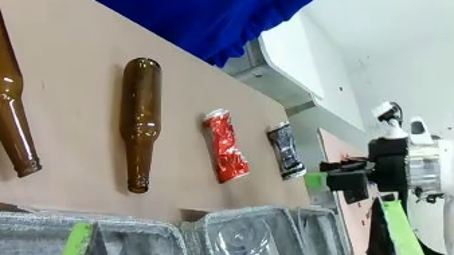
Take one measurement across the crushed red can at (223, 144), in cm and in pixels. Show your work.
Physical size: about 11.9 cm
Endpoints: (213, 112), (234, 177)
Apparent size = sqrt((234 - 213)^2 + (177 - 112)^2) = 68 px
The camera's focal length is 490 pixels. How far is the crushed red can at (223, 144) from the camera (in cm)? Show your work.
Depth = focal length * physical size / apparent size = 490 * 11.9 / 68 = 85.8 cm
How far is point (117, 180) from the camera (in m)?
0.592
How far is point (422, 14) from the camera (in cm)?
324.0
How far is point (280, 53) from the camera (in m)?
1.564
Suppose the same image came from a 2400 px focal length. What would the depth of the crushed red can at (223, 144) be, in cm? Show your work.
Depth = focal length * physical size / apparent size = 2400 * 11.9 / 68 = 420.0 cm
